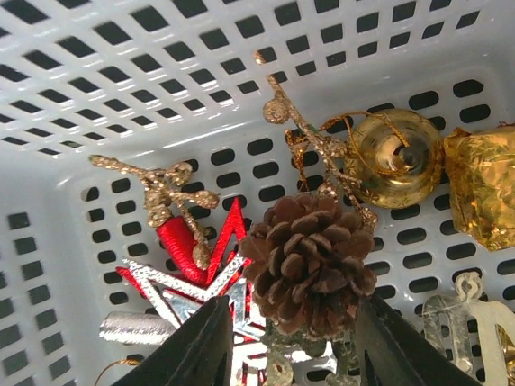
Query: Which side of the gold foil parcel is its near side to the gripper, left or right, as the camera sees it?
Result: left
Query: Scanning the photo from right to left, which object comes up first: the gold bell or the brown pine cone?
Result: the gold bell
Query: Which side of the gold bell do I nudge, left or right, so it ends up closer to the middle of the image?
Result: right
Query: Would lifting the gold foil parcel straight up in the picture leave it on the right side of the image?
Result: yes
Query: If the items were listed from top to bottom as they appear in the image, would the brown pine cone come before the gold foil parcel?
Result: no
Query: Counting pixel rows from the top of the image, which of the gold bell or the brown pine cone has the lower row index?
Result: the gold bell
